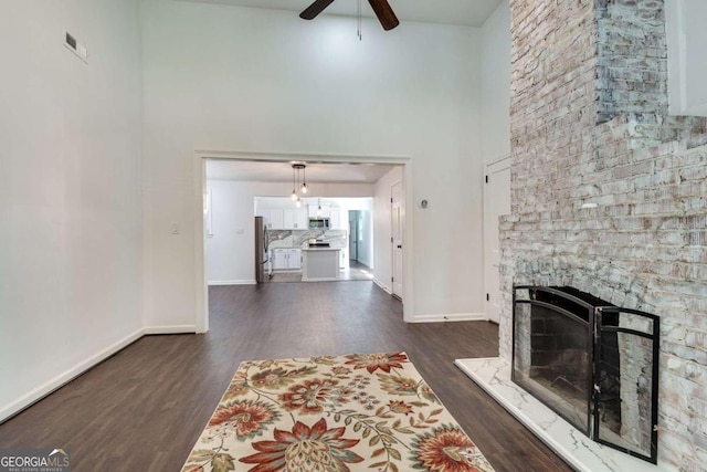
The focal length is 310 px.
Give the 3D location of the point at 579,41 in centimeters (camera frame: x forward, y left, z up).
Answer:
(190, -140, 120)

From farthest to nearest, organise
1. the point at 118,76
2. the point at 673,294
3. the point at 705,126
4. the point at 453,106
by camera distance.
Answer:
the point at 453,106 > the point at 118,76 > the point at 705,126 > the point at 673,294

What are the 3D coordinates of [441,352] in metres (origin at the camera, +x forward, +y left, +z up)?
(2.87, -0.82, -1.08)

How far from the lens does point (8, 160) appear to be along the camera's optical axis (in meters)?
1.88

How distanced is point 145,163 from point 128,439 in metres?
2.77

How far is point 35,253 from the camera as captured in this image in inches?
81.5

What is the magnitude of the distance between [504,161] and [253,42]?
3.15m

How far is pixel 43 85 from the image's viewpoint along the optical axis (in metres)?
2.15

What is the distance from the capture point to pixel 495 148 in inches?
142

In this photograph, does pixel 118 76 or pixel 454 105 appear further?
pixel 454 105

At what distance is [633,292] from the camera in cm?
154

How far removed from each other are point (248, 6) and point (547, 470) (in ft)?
15.6

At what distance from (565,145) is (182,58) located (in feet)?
12.6

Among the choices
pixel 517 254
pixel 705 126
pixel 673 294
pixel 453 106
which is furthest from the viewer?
pixel 453 106

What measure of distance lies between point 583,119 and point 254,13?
3.54 m

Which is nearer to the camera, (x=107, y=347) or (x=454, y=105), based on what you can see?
(x=107, y=347)

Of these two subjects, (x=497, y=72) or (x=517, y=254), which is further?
(x=497, y=72)

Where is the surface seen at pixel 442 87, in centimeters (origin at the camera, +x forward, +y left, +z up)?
(382, -110, 184)

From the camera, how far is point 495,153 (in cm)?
360

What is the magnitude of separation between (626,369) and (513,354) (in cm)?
78

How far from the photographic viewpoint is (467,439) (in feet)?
5.37

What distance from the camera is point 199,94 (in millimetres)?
3441

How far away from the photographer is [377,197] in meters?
7.17
